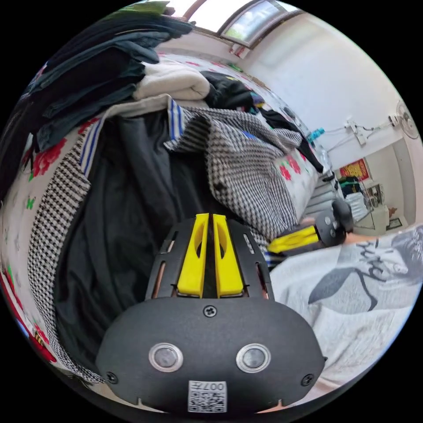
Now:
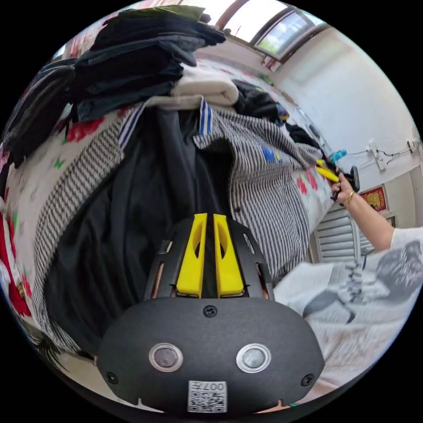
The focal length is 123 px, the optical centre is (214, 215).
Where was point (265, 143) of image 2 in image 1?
[243, 135]
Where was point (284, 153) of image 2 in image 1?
[264, 142]
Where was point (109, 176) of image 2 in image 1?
[79, 208]
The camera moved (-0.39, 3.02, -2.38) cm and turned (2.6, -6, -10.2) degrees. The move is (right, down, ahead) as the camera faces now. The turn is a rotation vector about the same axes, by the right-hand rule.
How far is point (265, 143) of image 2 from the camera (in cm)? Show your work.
Same point in image 1: (243, 135)
Lens distortion: too large to triangulate
Estimated depth ≈ 36.3 cm
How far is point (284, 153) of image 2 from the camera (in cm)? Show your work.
Same point in image 1: (264, 142)
Lens distortion: too large to triangulate
Estimated depth ≈ 37.6 cm
